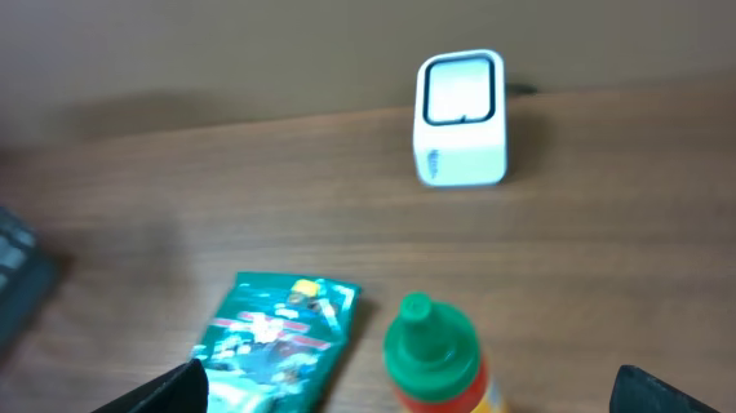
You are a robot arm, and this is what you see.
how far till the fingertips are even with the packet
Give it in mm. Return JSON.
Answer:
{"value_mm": 205}
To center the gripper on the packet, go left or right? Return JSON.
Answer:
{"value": "left"}
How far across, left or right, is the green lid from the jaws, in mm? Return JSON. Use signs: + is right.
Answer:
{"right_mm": 9}
